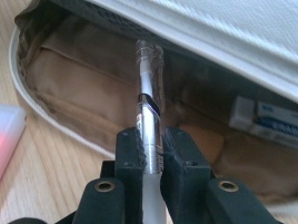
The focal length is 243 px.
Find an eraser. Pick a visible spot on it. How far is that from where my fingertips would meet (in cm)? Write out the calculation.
Where the fingertips would meet: pixel (148, 147), depth ~ 11.2 cm
Eraser: pixel (271, 122), depth ~ 13.5 cm
Ahead = object depth - fingertip depth = 13.5 - 11.2 = 2.3 cm
Right of the fingertips ~ 7.1 cm
Down from the fingertips ~ -1.2 cm
Straight-line distance = sqrt(ahead**2 + right**2 + down**2) = sqrt(2.3**2 + 7.1**2 + (-1.2)**2) = 7.6 cm
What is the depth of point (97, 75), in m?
0.17
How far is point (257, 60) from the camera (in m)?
0.09
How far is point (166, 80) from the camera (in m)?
0.16
